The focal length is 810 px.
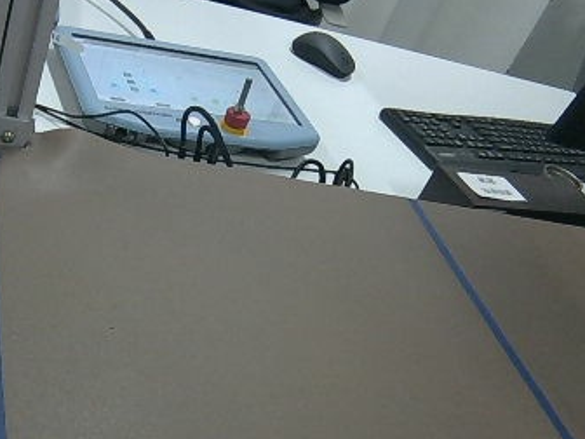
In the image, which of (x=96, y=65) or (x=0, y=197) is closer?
(x=0, y=197)

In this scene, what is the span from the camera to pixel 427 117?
1.190 m

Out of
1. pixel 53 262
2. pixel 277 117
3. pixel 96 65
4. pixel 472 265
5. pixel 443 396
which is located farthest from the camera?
pixel 277 117

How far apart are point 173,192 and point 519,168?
1.849 feet

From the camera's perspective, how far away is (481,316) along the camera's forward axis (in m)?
0.660

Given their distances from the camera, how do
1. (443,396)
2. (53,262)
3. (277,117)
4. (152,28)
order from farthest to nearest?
(152,28)
(277,117)
(443,396)
(53,262)

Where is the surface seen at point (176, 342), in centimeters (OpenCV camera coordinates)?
(-7.2, 7.6, 49.3)

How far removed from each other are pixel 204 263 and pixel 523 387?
0.250 m

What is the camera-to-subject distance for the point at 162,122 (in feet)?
2.849

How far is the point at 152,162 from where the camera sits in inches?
25.31

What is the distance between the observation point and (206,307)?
53.1 centimetres

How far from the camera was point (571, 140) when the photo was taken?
3.167ft

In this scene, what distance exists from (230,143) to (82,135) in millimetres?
272

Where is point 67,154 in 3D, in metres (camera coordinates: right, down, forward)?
(-0.171, -0.050, 0.604)

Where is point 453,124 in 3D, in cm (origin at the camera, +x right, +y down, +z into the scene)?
(22.8, -13.5, 120.5)

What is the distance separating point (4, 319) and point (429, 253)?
38.1 cm

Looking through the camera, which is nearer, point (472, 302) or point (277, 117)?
point (472, 302)

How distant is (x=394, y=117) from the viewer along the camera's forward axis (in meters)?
1.155

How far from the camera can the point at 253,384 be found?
0.492 m

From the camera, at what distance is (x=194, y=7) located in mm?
1235

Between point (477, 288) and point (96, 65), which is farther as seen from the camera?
point (96, 65)

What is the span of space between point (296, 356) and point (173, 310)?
87 mm

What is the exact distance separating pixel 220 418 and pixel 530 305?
1.134ft
